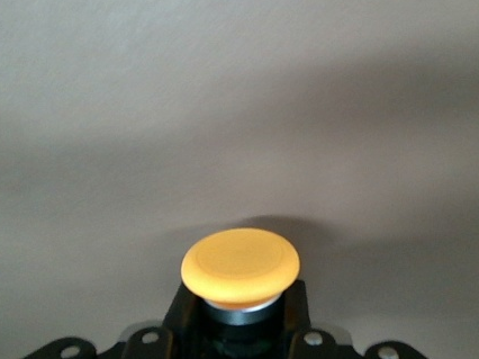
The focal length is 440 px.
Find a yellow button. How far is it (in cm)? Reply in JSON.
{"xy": [238, 269], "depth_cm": 14.0}
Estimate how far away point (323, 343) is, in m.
0.114
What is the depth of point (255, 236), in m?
0.156
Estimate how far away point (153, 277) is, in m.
0.192
